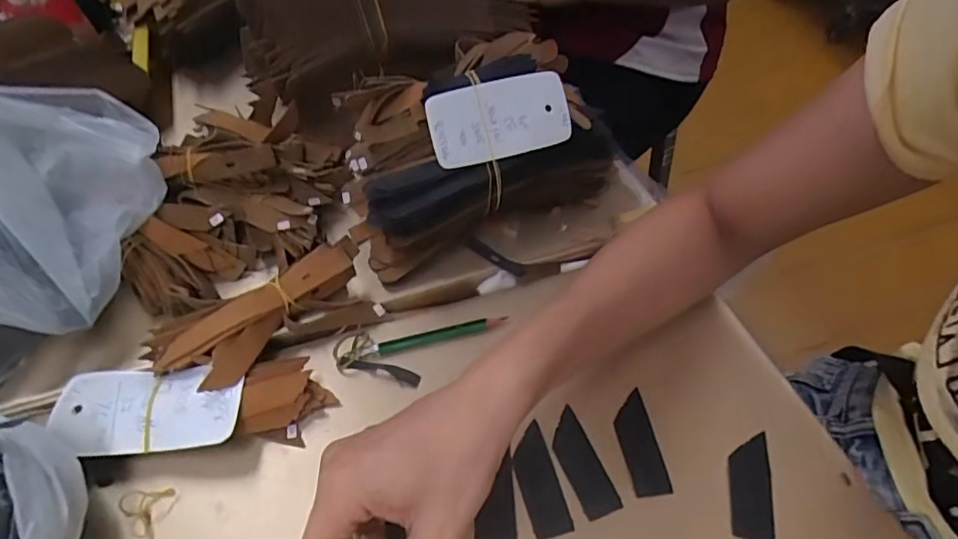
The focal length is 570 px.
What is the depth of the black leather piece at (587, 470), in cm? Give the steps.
Edge pixels: (565, 406), (617, 510)
Physical size parallel to the image plane ≈ 6.9 cm
Apparent size = sqrt((617 - 565)^2 + (510 - 406)^2) = 116 px
Distance = focal length * physical size / apparent size = 570 * 6.9 / 116 = 33.9 cm
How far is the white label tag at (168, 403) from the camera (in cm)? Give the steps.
Edge pixels: (49, 416), (240, 407)
Physical size parallel to the image plane ≈ 10.9 cm
Apparent size = sqrt((240 - 49)^2 + (416 - 407)^2) = 191 px
Distance = focal length * physical size / apparent size = 570 * 10.9 / 191 = 32.5 cm
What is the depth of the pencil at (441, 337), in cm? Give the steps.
Edge pixels: (377, 350), (507, 318)
Physical size parallel to the image plane ≈ 9.1 cm
Apparent size = sqrt((507 - 377)^2 + (350 - 318)^2) = 134 px
Distance = focal length * physical size / apparent size = 570 * 9.1 / 134 = 38.7 cm
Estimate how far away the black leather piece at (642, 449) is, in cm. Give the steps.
Edge pixels: (630, 392), (663, 495)
Physical size parallel to the image plane ≈ 6.5 cm
Apparent size = sqrt((663 - 630)^2 + (495 - 392)^2) = 108 px
Distance = focal length * physical size / apparent size = 570 * 6.5 / 108 = 34.3 cm
